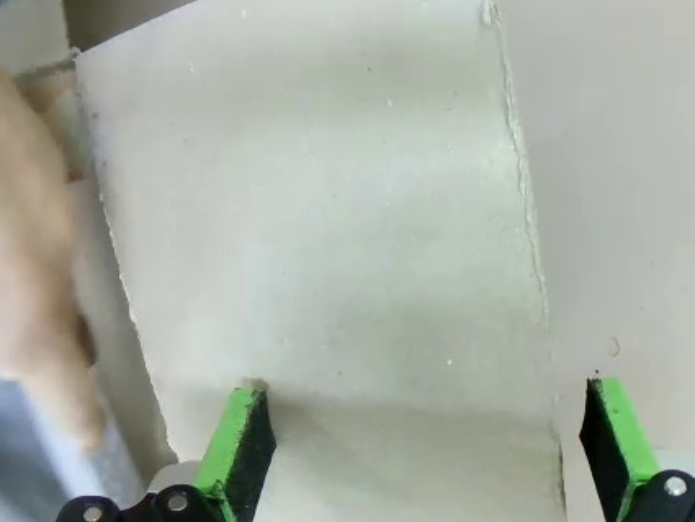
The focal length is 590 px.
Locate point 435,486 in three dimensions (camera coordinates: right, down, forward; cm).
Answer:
(2.1, 5.6, 13.8)

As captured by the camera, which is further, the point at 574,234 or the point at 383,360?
the point at 574,234

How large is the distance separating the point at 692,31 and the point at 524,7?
0.097 meters

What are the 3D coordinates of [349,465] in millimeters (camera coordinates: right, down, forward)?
(0, 52, 145)

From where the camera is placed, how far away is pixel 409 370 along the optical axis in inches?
5.17

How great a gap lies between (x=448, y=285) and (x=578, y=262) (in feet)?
0.591

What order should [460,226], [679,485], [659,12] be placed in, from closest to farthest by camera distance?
[679,485] → [460,226] → [659,12]

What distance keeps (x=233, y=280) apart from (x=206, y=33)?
0.060 m

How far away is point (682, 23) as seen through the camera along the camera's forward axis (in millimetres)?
253

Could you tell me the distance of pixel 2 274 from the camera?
13.7 centimetres

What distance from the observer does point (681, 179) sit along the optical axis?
0.269m

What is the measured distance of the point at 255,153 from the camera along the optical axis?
0.133m

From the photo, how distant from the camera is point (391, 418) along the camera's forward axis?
5.40 inches

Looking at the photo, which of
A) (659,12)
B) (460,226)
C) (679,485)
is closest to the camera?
(679,485)

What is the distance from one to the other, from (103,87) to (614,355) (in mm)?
268

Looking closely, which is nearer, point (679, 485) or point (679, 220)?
point (679, 485)

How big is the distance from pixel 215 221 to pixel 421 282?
54 mm

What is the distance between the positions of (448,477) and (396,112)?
8.6 cm

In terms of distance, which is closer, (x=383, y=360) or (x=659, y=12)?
(x=383, y=360)

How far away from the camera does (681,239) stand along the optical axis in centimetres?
27.6

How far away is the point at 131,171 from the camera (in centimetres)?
15.5

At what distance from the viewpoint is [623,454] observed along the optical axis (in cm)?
10.4

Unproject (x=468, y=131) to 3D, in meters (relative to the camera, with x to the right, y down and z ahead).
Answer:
(0.023, -0.025, 0.110)
